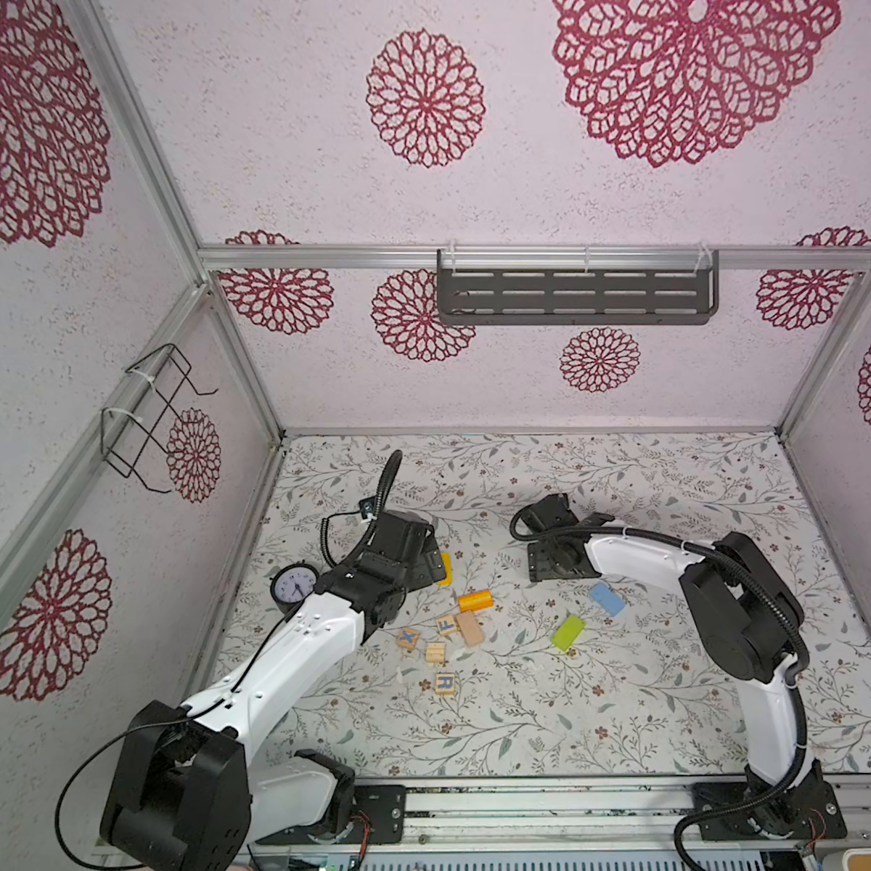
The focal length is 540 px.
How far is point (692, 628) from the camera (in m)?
0.941
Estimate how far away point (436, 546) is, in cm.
80.5
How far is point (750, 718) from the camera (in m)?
0.622
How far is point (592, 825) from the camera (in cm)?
74.9
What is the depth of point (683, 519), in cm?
108.8
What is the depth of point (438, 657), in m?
0.891
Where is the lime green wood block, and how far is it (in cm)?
(564, 638), 92.0 cm
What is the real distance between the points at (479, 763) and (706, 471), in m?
0.748
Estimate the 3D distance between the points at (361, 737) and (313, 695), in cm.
10.6
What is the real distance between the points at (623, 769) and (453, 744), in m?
0.256
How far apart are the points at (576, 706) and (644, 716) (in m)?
0.106
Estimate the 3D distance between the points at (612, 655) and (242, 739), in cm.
62.0
